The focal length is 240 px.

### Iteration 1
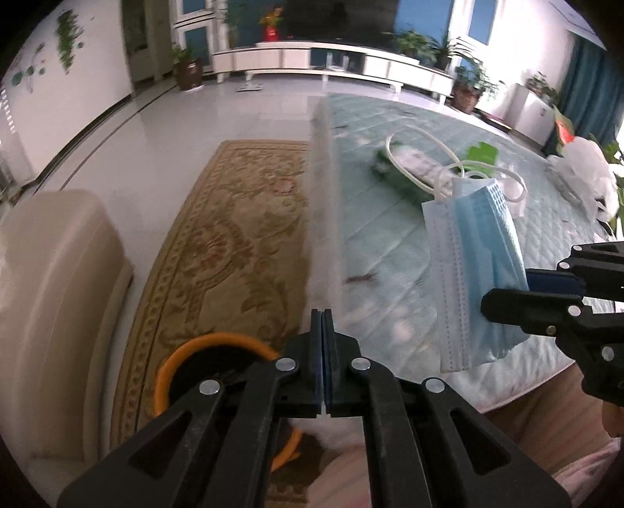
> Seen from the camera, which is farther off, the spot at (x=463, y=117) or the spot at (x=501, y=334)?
spot at (x=463, y=117)
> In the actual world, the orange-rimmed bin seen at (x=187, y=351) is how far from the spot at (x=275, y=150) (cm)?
106.6

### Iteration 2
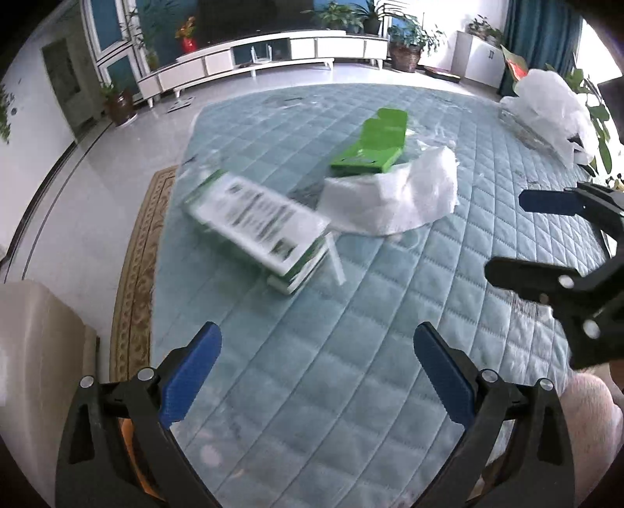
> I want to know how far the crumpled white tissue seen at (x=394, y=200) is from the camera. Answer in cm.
18.6
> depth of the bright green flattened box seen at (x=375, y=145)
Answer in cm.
27.8
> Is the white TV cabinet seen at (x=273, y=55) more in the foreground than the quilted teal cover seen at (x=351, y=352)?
No

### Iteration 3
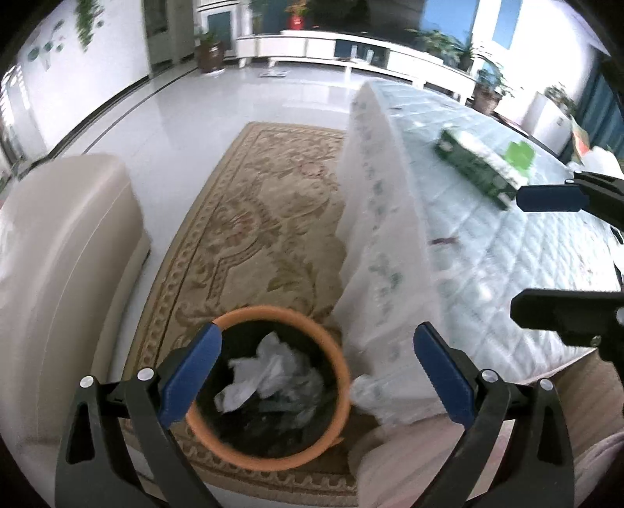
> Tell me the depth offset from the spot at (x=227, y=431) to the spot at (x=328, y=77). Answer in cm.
156.4
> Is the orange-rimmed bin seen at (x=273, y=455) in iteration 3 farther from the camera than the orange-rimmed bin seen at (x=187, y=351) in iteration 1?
No
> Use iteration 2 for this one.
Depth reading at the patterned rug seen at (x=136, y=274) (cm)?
72.8
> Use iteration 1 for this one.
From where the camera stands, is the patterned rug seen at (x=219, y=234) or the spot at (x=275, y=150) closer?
patterned rug seen at (x=219, y=234)
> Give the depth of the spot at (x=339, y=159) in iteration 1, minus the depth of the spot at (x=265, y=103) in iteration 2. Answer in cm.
-7.3
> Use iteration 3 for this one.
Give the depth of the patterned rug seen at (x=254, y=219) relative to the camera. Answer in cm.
77.9
